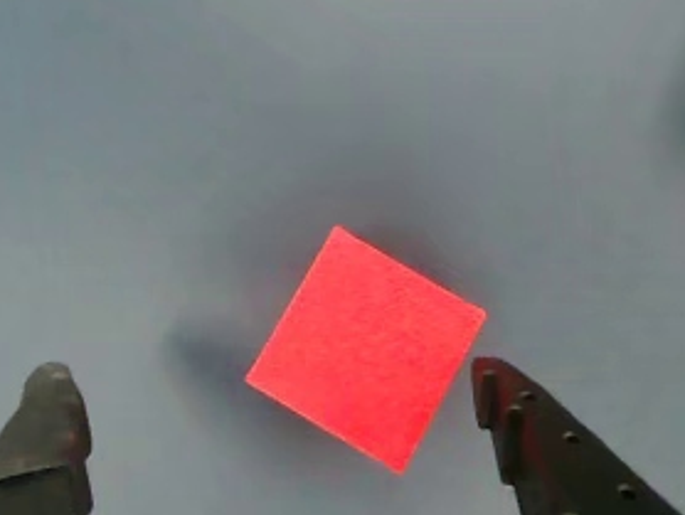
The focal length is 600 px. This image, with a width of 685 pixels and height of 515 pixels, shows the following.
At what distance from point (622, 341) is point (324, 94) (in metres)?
0.11

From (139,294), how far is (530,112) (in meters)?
0.12

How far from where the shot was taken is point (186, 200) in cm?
16.6

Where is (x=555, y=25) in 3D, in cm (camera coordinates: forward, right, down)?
(17.0, 6.3, -6.9)

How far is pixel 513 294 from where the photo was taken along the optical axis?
167 mm

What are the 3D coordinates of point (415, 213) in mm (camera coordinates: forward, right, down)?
(167, 20, -13)

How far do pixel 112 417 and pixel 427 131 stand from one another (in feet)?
0.37

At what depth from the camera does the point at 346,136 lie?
0.17m

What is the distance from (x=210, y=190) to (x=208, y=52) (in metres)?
0.04

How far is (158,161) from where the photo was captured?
0.17 m

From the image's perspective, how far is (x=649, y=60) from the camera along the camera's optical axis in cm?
17.0

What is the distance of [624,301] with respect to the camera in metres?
0.17

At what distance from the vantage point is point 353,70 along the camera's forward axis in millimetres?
169

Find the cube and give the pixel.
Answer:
[365, 346]

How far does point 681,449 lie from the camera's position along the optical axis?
0.546 ft
